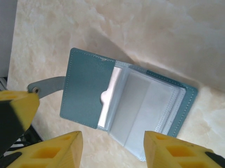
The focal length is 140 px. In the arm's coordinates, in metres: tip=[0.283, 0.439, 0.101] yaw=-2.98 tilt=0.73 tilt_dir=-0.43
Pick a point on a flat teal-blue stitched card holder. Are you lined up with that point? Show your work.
Flat teal-blue stitched card holder: pixel (88, 91)
Going straight down, the gripper lands at: (152, 113)
Offset right in the image ≈ -0.079 m
Offset up in the image ≈ 0.022 m
Image right, in the arm's axes = (cos(yaw), sin(yaw)) = (cos(-2.98), sin(-2.98)) = (-0.987, -0.161)
Image up, in the arm's axes = (-sin(yaw), cos(yaw)) = (0.161, -0.987)
Move = offset right × image right + offset up × image up = -0.079 × (-0.987, -0.161) + 0.022 × (0.161, -0.987) = (0.082, -0.009) m
Target = tip + move = (0.283, 0.439) + (0.082, -0.009) = (0.365, 0.430) m
Distance to move = √(0.082² + (-0.009)²) = 0.082 m
Lined up (within 0.02 m)? 0.082 ≥ 0.02, so no
